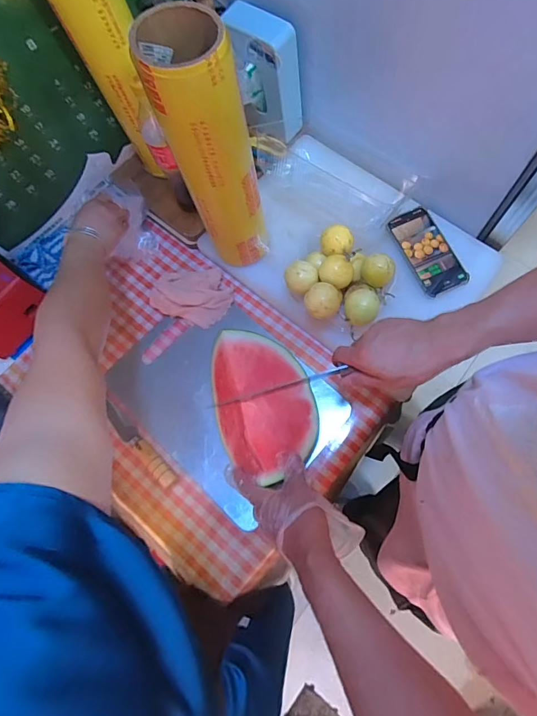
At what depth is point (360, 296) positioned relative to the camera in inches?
21.30

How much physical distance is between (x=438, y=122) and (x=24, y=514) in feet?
2.147

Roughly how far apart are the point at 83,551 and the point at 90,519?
0.024m

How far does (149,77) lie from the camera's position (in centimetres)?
34.6

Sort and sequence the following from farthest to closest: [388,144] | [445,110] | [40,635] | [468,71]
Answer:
[388,144] > [445,110] > [468,71] > [40,635]

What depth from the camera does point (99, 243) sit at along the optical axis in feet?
1.958

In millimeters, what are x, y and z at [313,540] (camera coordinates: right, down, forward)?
(49, 184, 429)

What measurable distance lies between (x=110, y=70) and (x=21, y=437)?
0.489 m

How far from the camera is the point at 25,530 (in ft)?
0.965

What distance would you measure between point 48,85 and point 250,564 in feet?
2.469

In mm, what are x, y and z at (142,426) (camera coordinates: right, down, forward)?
(-188, 99, 650)

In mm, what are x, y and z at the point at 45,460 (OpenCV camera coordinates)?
(-179, 81, 358)

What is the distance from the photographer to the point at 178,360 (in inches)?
26.68

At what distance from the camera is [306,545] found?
42.8cm

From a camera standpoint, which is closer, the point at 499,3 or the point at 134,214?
the point at 499,3

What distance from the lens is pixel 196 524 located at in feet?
2.010

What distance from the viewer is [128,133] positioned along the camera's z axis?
65.4 centimetres

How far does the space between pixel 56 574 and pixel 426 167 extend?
674 millimetres

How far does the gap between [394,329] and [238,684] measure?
0.430m

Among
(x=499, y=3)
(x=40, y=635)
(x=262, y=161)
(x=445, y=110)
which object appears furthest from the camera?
(x=262, y=161)

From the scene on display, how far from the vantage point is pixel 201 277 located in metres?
0.679
